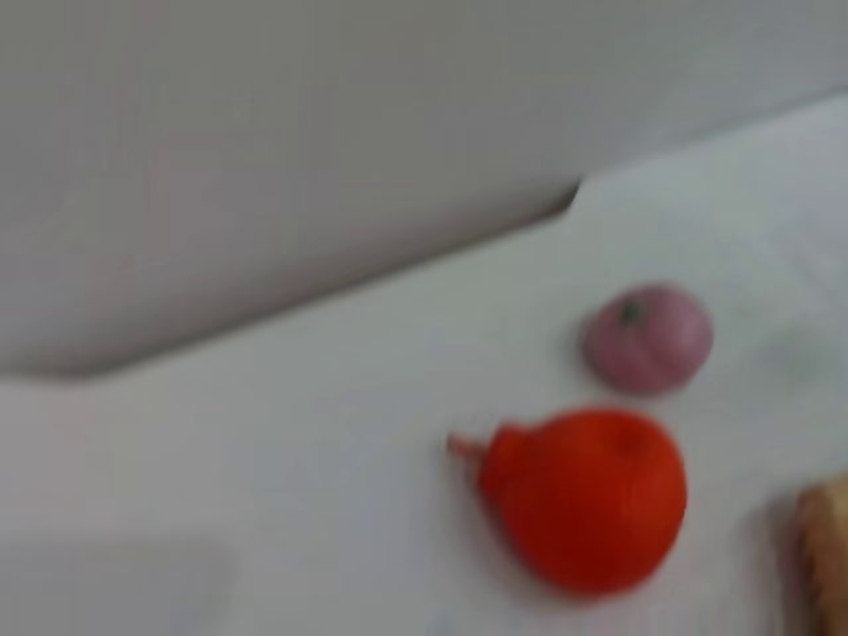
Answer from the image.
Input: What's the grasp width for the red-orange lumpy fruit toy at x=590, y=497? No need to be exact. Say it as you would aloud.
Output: Nine centimetres
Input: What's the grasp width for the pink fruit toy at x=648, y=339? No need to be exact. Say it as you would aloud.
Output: Seven centimetres
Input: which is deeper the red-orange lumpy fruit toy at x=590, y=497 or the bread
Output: The bread
